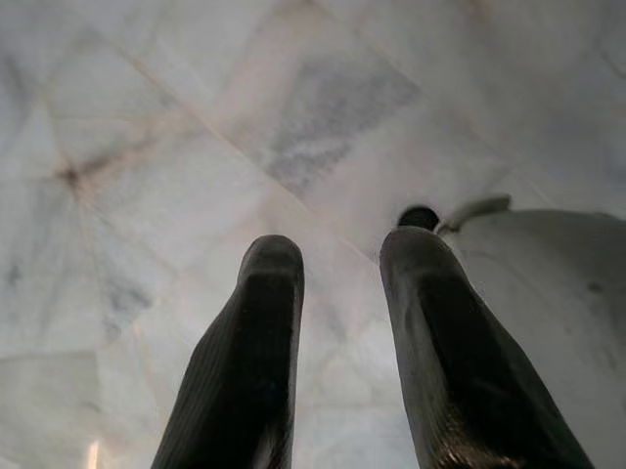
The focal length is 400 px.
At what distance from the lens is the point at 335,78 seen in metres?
0.60

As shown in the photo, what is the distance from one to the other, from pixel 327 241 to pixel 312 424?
0.31 m

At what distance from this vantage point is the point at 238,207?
0.64 m

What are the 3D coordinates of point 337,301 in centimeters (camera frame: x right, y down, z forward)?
(3.5, 10.8, 63.9)

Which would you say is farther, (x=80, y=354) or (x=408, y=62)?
(x=80, y=354)

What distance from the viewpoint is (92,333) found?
70.9 centimetres

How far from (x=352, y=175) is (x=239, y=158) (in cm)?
18.1

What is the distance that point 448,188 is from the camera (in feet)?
1.95

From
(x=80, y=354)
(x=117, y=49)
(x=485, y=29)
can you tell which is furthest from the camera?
(x=80, y=354)

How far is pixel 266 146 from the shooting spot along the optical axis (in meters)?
0.62

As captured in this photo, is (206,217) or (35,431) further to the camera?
(35,431)

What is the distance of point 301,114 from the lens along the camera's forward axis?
0.61 m

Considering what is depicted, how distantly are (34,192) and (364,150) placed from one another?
57.3 cm

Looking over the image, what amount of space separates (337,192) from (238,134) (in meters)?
0.18

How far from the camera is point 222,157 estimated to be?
0.64 m

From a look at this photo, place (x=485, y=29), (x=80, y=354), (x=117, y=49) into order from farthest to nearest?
(x=80, y=354) → (x=117, y=49) → (x=485, y=29)

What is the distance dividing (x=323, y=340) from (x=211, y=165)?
0.34 m

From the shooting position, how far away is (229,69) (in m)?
0.62

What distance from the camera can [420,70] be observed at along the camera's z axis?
0.58 meters

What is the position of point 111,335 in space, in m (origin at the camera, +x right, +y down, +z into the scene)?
(-0.362, 0.180, 0.703)

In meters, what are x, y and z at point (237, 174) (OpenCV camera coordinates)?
(-0.126, -0.095, 0.636)

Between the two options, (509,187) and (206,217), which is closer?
(509,187)

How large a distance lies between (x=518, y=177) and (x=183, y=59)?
54.4cm
